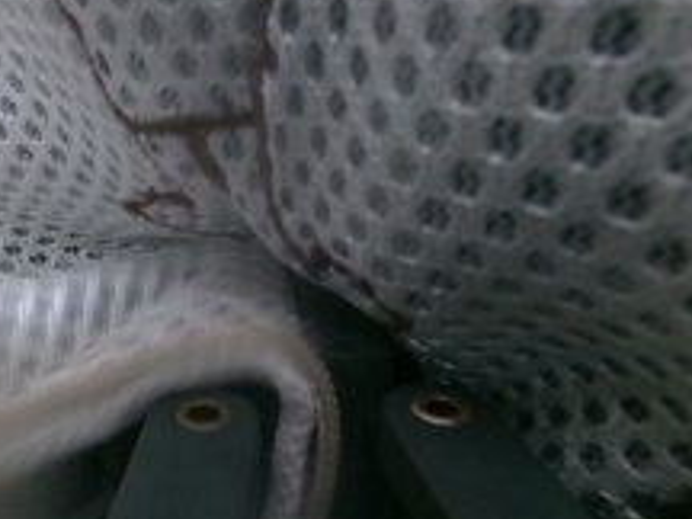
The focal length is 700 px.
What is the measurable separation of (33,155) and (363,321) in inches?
2.04

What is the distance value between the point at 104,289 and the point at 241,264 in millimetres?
19

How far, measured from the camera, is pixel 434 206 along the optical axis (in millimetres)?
72

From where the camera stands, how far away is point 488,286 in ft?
0.232

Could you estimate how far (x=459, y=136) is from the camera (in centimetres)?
6.3

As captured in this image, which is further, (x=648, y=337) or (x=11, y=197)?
(x=11, y=197)

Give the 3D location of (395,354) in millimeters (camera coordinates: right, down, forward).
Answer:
(5, 11, 86)

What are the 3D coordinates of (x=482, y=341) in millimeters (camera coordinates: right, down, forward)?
(14, 9, 79)

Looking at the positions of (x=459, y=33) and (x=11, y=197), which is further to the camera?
(x=11, y=197)

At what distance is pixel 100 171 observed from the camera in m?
0.093

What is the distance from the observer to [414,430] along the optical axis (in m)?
0.071

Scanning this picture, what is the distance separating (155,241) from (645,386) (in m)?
0.065

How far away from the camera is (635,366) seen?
6.9 cm

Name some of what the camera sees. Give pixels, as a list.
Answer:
- mesh (578, 116)

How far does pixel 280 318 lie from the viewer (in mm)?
87

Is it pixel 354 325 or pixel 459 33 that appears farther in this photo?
pixel 354 325

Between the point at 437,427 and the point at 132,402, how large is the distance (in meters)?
0.033

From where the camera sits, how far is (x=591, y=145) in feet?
0.189
